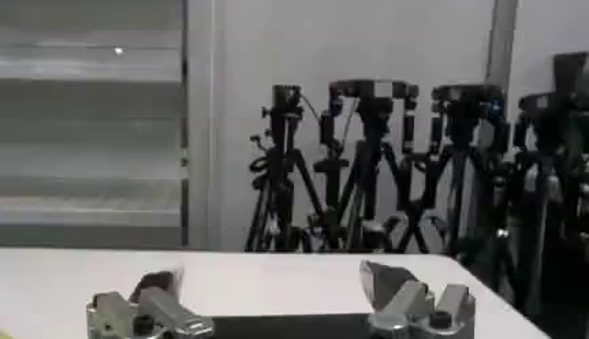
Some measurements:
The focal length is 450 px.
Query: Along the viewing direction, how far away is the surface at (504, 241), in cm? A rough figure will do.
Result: 120 centimeters
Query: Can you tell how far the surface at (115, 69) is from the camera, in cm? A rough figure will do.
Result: 109 centimeters
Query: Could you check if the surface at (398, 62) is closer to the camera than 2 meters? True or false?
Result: true
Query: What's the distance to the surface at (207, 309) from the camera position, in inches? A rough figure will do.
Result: 20 inches
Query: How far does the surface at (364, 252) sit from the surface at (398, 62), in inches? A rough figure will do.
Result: 31 inches
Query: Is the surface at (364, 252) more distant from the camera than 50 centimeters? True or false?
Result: true
